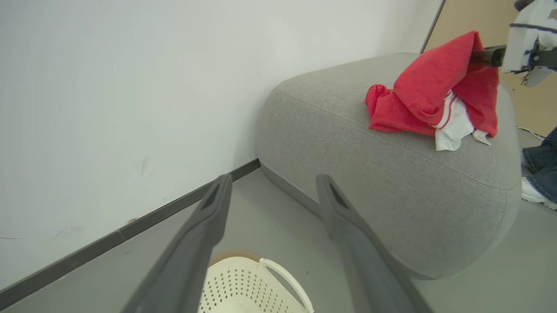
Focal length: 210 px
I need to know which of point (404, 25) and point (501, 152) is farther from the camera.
point (404, 25)
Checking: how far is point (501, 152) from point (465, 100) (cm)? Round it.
12
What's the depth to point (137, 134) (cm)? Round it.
41
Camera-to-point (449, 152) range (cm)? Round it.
34
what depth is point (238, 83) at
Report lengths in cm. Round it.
52
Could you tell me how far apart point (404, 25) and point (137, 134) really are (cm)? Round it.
130
